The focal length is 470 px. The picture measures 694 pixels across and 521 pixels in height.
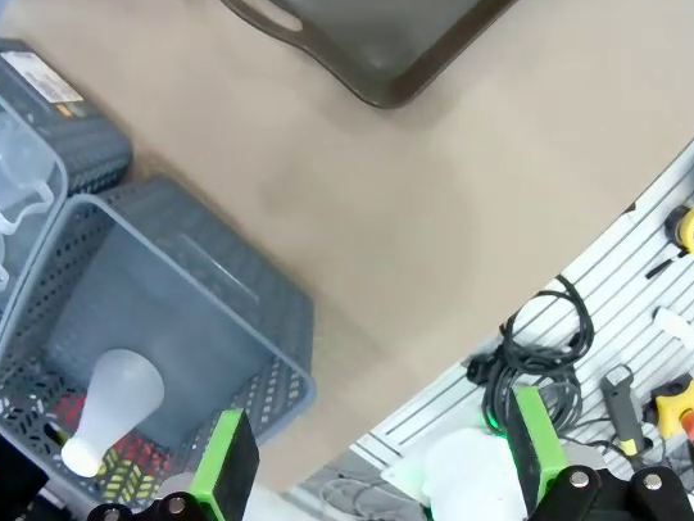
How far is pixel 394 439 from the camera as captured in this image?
66.7 cm

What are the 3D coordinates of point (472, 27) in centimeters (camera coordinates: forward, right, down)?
(32.3, 9.8, -18.1)

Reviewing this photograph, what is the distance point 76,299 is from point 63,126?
21.0 centimetres

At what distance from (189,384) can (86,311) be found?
0.14 meters

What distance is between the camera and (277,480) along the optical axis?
0.53m

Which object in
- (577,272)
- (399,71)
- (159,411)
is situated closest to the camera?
(399,71)

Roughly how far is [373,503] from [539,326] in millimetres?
1448

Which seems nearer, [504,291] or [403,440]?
[504,291]

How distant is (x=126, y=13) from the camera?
0.34m

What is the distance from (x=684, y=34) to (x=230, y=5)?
41.0 centimetres

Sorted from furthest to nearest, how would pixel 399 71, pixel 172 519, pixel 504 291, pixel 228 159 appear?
1. pixel 504 291
2. pixel 228 159
3. pixel 399 71
4. pixel 172 519

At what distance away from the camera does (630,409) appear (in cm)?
58.7

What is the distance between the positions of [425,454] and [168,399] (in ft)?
1.30

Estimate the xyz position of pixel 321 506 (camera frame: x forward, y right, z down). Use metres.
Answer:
(1.700, -0.100, 0.989)

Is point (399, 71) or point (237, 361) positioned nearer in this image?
point (399, 71)

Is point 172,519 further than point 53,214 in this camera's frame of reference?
No

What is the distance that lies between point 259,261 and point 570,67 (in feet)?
1.06

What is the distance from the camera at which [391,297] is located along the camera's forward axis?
0.43 meters

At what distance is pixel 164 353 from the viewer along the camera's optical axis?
1.498 feet

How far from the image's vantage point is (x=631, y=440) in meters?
0.60

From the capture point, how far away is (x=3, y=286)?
0.40 meters

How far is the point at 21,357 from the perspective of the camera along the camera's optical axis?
39.2 centimetres

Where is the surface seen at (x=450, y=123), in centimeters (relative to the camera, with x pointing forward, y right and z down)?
(37.4, 8.7, -11.5)
